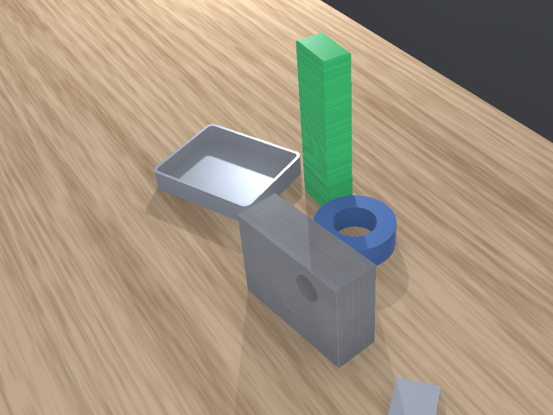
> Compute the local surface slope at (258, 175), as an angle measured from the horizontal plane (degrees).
0
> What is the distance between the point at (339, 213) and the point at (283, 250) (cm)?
11.1
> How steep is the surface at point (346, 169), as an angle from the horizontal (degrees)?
90
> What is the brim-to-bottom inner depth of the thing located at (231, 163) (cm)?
1.5
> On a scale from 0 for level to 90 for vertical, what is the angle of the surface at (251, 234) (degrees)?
90
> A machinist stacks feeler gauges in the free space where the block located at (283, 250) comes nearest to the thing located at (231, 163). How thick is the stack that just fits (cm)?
5.6
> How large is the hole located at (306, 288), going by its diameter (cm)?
1.9
